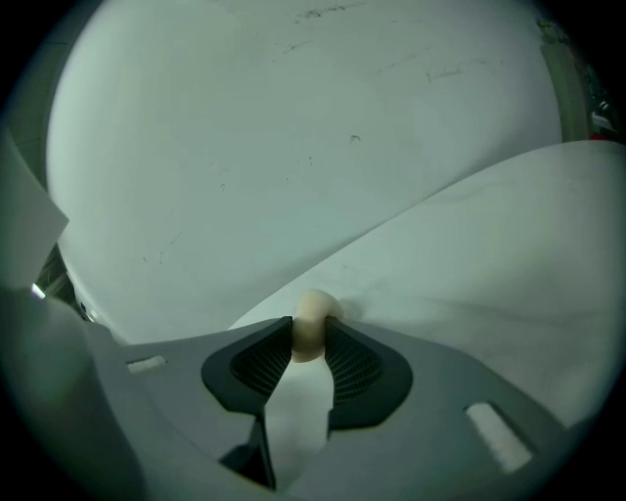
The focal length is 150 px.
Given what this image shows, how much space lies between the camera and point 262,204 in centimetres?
19.4

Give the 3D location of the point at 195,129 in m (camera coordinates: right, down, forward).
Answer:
(-0.159, -0.160, 0.137)

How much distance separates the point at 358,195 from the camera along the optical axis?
0.614 ft

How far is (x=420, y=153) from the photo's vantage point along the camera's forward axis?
0.507ft

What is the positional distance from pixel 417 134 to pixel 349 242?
0.596ft

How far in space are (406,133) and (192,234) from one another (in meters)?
0.359

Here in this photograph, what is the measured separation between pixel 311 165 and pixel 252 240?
0.452 ft

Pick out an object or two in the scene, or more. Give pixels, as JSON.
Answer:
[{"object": "small cream ball", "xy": [311, 316]}]

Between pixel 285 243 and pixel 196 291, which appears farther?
pixel 196 291

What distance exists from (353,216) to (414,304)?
136mm

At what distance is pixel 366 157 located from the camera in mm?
163

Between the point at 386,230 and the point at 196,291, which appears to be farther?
the point at 196,291

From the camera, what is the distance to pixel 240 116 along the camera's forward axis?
136mm

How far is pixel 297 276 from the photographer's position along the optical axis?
0.252 m

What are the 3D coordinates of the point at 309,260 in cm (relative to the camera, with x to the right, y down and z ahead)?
(-0.4, 2.1, 23.6)

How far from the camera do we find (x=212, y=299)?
0.295m

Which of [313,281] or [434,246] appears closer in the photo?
[434,246]

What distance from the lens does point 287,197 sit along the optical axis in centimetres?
18.9
